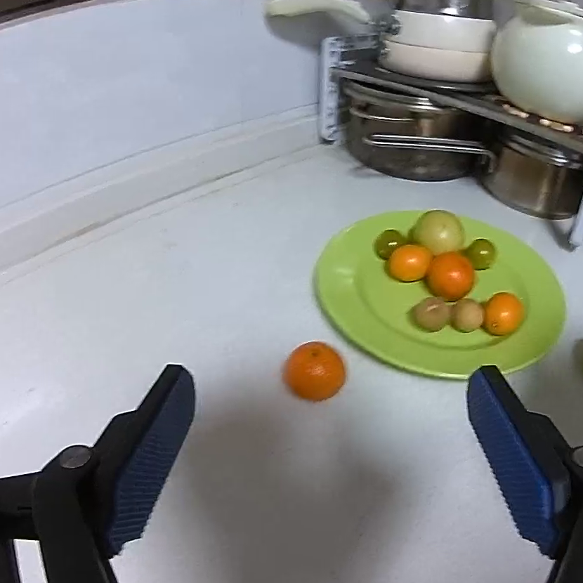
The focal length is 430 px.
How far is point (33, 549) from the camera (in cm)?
16.8
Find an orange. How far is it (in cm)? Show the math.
Location: (314, 370)
Edge pixels: (289, 391), (339, 354)
Apparent size = √((339 - 289)² + (391 - 354)²) = 62 px
Actual size ≈ 4.0 cm
Depth = focal length · actual size / apparent size = 430 · 4.0 / 62 = 27.7 cm
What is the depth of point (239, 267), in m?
0.399
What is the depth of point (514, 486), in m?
0.074
